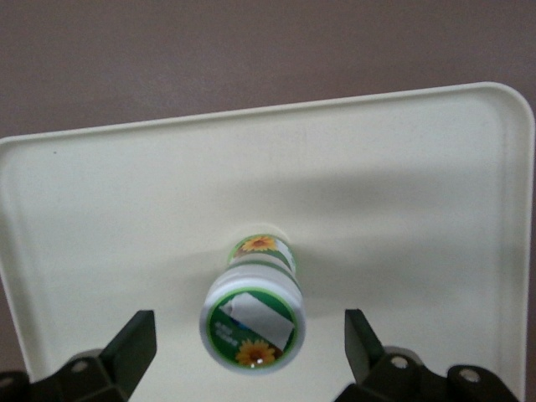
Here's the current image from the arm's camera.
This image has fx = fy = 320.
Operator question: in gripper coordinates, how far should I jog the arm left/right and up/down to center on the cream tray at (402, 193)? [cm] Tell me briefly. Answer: Shift 10.3 cm to the right and 4.9 cm up.
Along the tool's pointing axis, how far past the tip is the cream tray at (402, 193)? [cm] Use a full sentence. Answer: In the gripper's forward direction, the gap from the tips to the cream tray at (402, 193) measures 8.5 cm.
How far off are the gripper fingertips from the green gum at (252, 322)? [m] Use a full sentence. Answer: Distance from the claw tips to the green gum at (252, 322) is estimated at 0.005 m.
